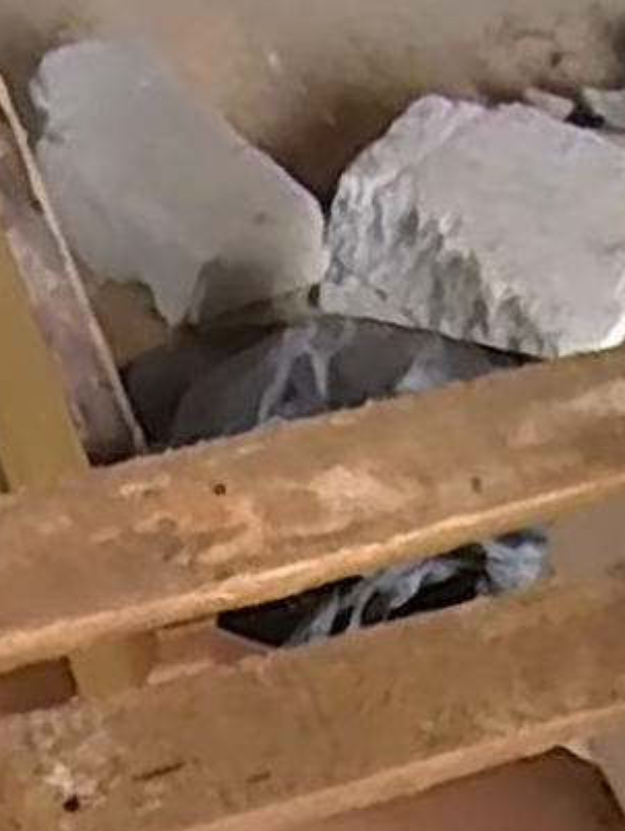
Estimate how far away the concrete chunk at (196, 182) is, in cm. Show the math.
Opposite edges: (42, 56), (306, 292)
Physical span ~ 22.4 cm
Apparent span = sqrt((306 - 42)**2 + (292 - 56)**2) = 354 px
Focal length ~ 1610 px
Depth = focal length * physical span / apparent span = 1610 * 22.4 / 354 = 101.9 cm
